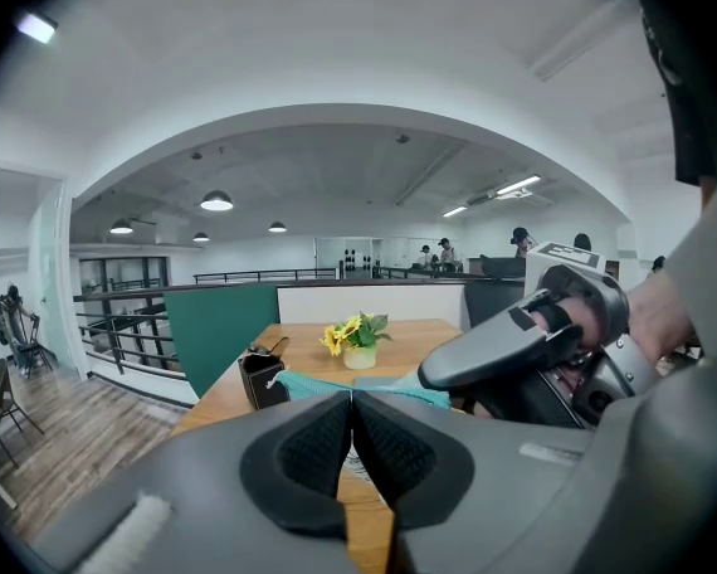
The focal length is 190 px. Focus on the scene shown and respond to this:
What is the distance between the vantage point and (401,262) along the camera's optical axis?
528.4cm

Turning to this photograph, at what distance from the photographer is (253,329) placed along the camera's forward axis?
3.160ft

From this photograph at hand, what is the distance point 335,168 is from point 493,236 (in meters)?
4.327

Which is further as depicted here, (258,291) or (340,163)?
(340,163)

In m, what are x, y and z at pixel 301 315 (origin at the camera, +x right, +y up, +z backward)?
(-0.312, -0.153, -0.998)

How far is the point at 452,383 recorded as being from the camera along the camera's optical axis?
96mm

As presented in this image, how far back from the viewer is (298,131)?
2455mm

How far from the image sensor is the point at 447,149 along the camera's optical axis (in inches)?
113.11

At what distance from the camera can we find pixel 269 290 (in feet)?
3.166

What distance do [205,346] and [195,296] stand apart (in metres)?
0.301

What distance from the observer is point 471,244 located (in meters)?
5.167

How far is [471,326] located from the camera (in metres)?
1.036

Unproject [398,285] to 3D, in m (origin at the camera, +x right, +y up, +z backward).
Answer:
(0.219, 0.011, -1.037)

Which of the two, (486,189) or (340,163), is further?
(486,189)

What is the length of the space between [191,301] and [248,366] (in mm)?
821

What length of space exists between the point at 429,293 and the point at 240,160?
3.902 meters

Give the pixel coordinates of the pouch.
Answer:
(297, 382)

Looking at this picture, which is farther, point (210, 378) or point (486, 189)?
point (486, 189)
